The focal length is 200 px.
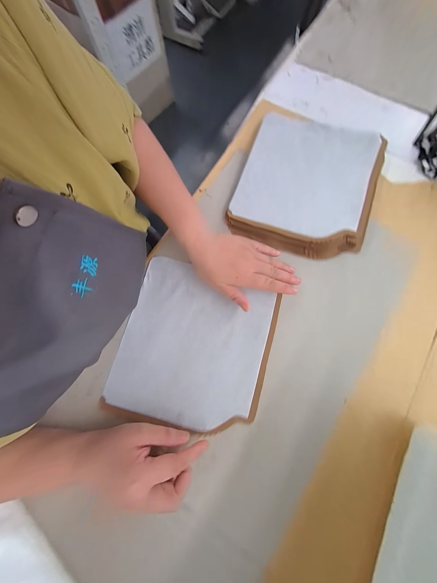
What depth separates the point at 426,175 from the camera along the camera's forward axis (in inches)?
14.10

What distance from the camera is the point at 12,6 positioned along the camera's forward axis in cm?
10.8

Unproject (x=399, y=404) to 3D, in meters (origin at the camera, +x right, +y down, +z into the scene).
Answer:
(0.254, 0.159, 0.279)

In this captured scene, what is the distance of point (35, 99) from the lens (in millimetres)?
122

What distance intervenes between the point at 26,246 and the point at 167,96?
1.531 metres

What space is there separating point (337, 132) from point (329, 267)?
254 mm

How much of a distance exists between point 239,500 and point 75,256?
0.341 m

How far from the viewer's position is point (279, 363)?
0.300 meters

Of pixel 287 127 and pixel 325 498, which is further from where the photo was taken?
pixel 287 127

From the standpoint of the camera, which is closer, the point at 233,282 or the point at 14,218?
the point at 14,218

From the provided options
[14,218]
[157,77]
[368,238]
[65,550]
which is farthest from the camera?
[157,77]

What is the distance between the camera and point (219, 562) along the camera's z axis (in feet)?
0.777

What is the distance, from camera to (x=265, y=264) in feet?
0.982

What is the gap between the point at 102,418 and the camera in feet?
0.905

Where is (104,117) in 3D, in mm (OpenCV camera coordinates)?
(-103, -157, 180)

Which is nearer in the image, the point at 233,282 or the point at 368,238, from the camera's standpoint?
the point at 233,282

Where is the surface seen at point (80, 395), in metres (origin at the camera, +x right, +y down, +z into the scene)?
(-0.197, 0.148, 0.284)

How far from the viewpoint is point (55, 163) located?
141 mm

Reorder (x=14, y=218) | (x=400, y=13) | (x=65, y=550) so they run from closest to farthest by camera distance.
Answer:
(x=14, y=218), (x=65, y=550), (x=400, y=13)

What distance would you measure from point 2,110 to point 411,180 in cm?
55.0

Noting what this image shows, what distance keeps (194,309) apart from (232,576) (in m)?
0.320

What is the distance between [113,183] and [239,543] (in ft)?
1.424

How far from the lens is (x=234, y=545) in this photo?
0.243 m
